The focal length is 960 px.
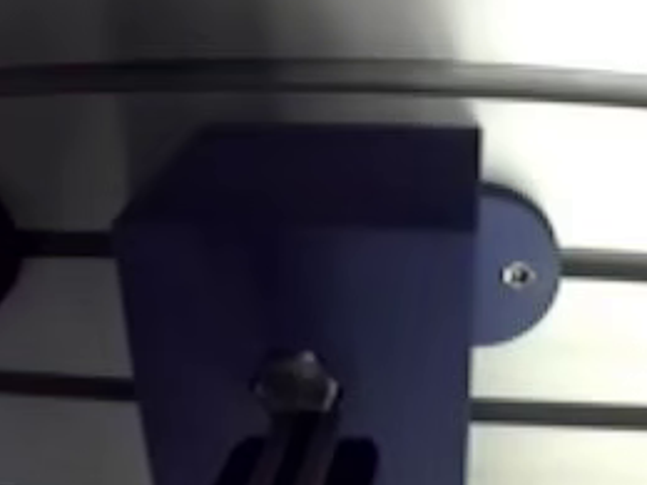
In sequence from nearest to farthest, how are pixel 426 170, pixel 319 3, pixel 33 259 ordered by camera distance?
pixel 426 170 < pixel 319 3 < pixel 33 259

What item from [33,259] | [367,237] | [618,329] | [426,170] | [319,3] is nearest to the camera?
[367,237]

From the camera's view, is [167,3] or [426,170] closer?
[426,170]

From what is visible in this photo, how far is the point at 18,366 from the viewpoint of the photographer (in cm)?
29.9

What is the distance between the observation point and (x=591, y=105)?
235mm

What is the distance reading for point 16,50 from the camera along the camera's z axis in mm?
254

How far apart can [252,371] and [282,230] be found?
1.31 inches

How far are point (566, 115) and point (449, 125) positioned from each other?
0.030 meters

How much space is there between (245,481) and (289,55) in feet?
0.407

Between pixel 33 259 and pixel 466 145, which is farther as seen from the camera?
pixel 33 259

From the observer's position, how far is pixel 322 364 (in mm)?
198

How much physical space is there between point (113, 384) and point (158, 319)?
111mm

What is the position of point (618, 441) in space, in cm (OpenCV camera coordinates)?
(8.9, 6.0, 27.5)

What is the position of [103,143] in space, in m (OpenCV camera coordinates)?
(-0.062, -0.028, 0.262)

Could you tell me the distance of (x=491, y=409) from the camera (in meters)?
0.282

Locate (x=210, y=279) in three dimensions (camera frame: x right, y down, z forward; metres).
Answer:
(-0.023, 0.007, 0.194)

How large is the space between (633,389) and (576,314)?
0.030 m

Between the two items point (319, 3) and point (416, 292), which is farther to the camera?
point (319, 3)

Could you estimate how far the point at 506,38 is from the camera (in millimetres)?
232

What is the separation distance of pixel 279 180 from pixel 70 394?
0.133m

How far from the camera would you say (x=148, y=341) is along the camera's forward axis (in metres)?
0.202

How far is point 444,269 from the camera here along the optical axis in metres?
0.184

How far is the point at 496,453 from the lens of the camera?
28.4 centimetres
